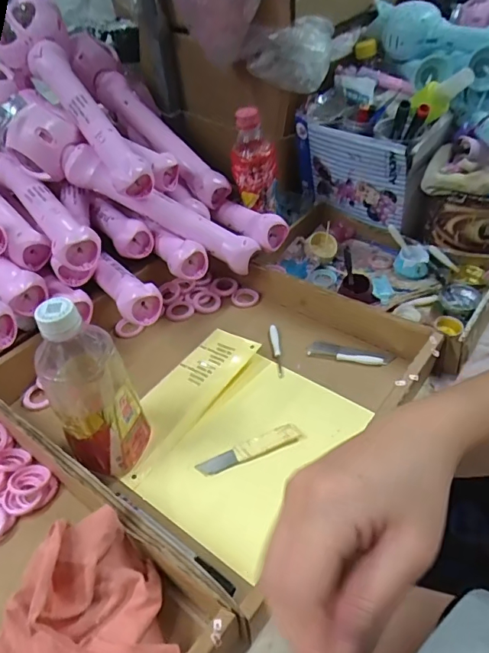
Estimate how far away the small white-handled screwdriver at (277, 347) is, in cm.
57.0
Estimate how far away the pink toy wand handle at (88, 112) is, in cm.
59.8
